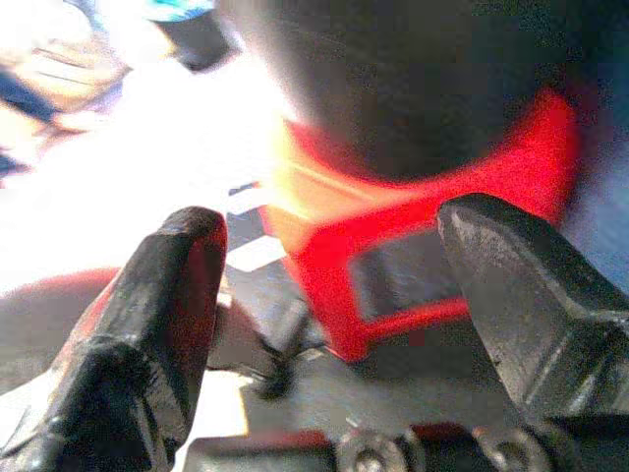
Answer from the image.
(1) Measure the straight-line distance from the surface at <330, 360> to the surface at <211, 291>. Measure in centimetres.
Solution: 68.0 centimetres
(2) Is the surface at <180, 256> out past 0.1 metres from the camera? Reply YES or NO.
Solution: NO
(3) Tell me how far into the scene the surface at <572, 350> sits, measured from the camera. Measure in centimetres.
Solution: 6.0 centimetres
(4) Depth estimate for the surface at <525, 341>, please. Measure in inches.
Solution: 2.7 inches
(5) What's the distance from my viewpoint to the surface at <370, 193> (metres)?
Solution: 0.323 metres
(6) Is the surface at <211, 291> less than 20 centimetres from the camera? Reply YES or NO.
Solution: YES
